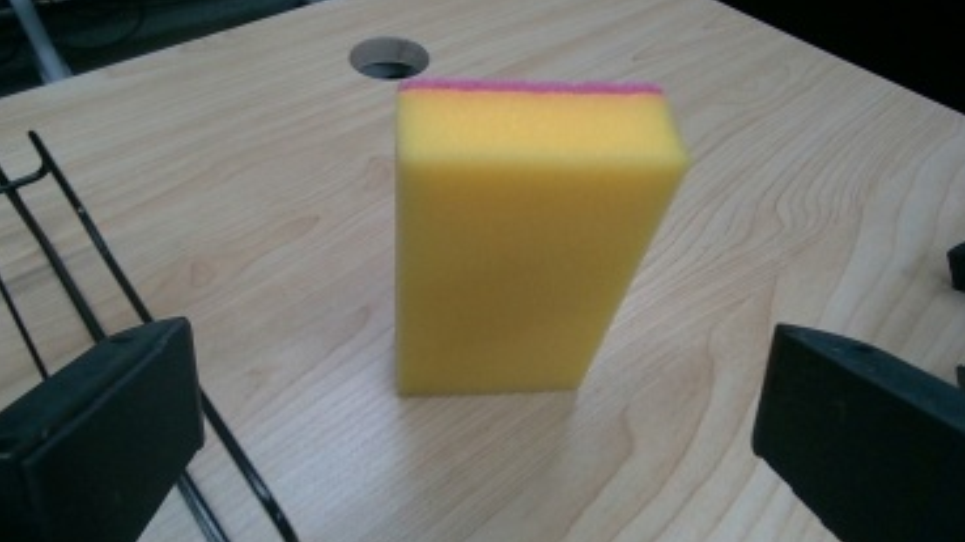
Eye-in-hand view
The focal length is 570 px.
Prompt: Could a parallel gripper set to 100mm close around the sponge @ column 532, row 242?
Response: Yes.

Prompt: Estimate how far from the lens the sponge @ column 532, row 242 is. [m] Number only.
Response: 0.149

